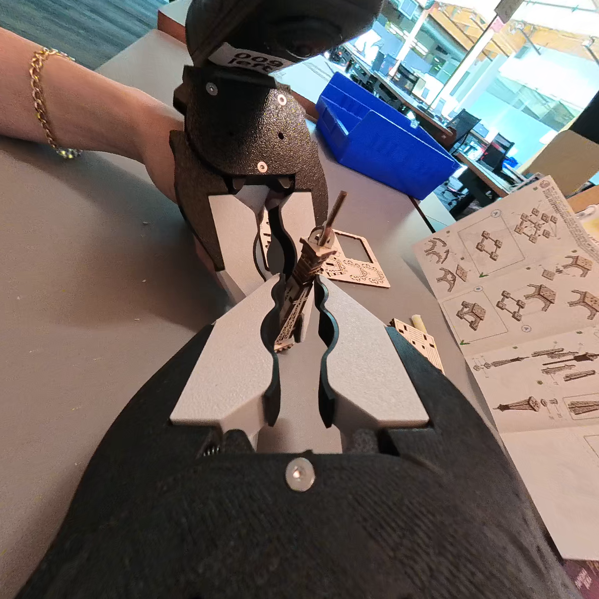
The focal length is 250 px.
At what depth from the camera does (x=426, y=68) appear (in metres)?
4.839

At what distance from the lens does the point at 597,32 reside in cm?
402.1

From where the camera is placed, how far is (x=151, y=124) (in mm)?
167

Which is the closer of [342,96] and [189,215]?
[189,215]

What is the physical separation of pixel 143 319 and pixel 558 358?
36.9 cm

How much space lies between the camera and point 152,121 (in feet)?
0.547

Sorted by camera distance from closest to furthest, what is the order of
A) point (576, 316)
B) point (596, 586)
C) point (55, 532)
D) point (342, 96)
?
1. point (55, 532)
2. point (596, 586)
3. point (576, 316)
4. point (342, 96)

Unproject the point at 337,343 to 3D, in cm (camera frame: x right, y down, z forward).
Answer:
(1.3, 1.5, 8.6)

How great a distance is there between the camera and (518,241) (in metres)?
0.308

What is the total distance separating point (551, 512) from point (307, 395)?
0.706 feet

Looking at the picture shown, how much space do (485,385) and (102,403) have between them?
0.328m

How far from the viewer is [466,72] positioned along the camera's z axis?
190.78 inches

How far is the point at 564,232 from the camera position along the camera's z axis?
289mm

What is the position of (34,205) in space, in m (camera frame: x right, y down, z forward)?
(-0.177, -0.063, 0.168)

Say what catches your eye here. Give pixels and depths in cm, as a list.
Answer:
- blue bin (382,136): 47.1 cm

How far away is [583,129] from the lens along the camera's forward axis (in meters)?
1.354

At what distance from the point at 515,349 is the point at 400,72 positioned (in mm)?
5880
